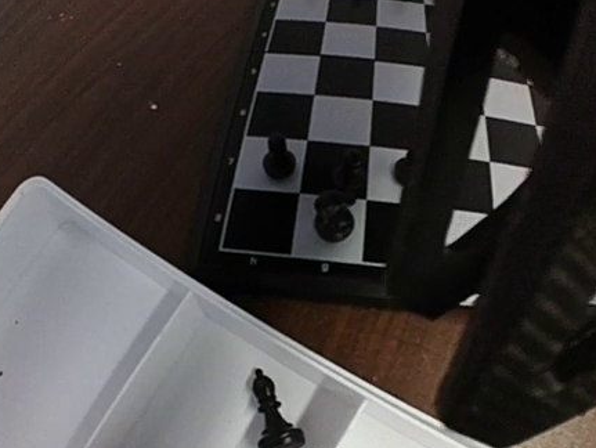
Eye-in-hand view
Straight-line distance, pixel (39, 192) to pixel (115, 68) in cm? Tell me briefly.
They're about 12.2 cm apart.
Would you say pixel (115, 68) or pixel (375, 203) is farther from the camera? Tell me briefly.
I'd go with pixel (115, 68).
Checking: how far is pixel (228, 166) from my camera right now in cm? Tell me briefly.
It's roughly 22.9 cm from the lens.
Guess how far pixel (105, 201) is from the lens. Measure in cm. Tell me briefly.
24.2 cm from the camera.
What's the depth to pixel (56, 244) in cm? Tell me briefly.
22.7 cm, roughly.
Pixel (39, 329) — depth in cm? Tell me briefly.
Estimated at 20.6 cm.
